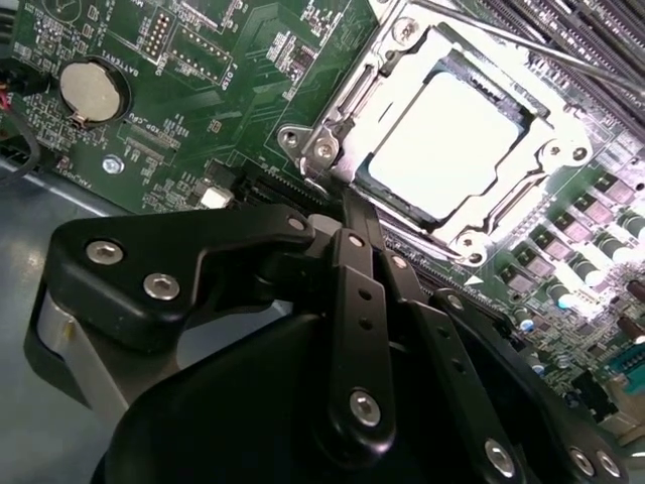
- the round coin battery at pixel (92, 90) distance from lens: 136 millimetres.
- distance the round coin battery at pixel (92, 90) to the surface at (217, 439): 128 millimetres.
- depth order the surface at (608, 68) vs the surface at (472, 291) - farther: The surface at (472, 291).
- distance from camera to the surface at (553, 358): 206 millimetres.
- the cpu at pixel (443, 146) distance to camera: 143 millimetres.
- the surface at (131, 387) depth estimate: 67 millimetres.
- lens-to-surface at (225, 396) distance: 67 millimetres.
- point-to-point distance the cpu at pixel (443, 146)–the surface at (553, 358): 138 millimetres.
